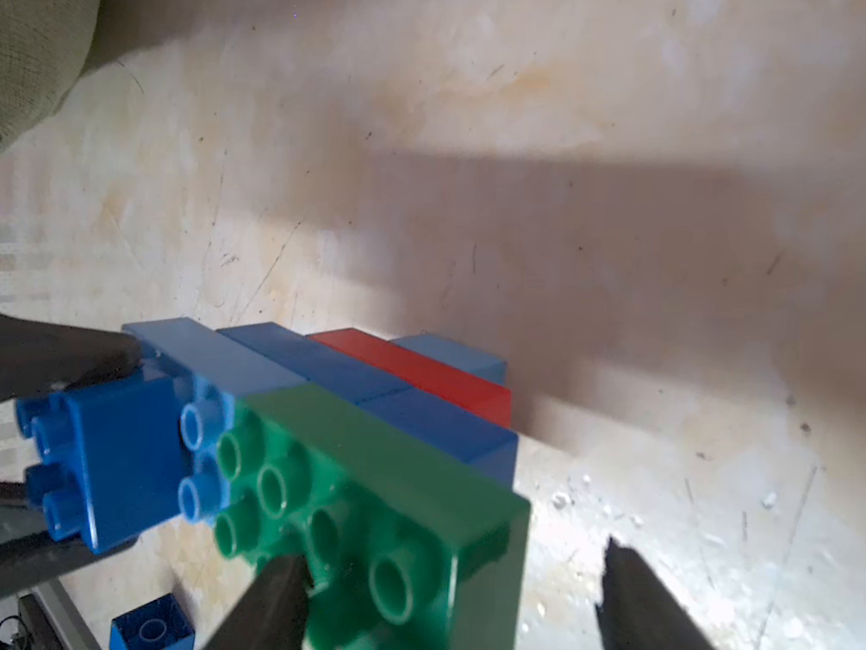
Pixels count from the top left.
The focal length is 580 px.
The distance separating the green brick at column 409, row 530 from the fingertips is 24mm.
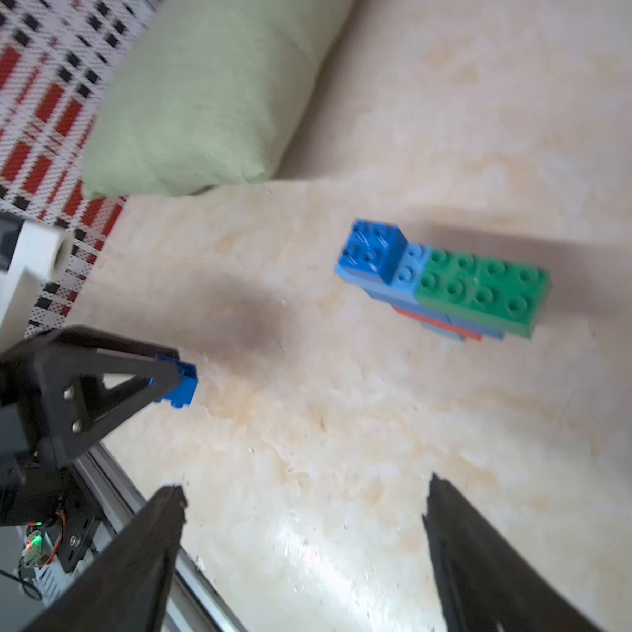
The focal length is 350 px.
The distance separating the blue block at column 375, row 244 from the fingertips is 162mm.
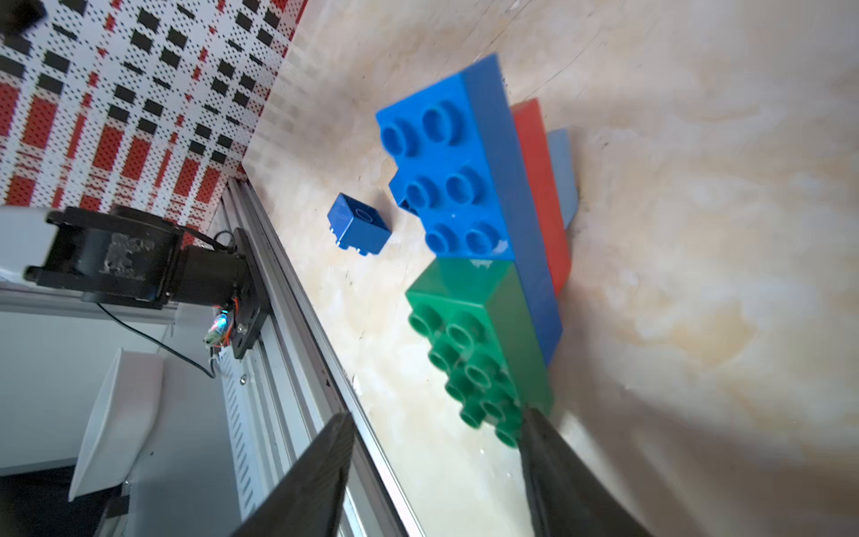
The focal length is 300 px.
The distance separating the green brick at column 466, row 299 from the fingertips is 44mm.
